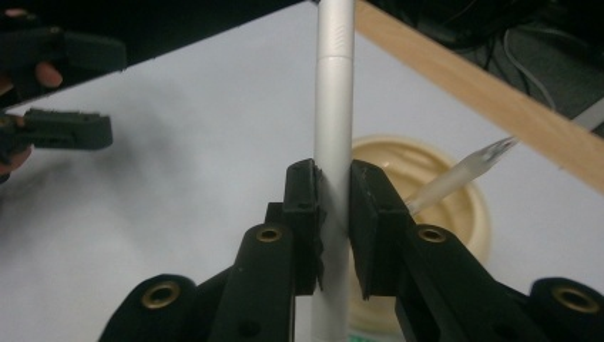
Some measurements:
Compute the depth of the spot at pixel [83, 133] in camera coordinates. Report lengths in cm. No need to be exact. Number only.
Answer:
18
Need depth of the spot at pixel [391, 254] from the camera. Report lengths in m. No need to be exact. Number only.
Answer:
0.07
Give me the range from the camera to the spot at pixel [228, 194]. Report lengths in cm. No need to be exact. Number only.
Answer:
28
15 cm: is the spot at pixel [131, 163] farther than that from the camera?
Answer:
yes
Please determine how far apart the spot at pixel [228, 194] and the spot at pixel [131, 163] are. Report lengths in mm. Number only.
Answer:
106
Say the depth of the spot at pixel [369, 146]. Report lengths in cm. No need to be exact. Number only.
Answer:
18
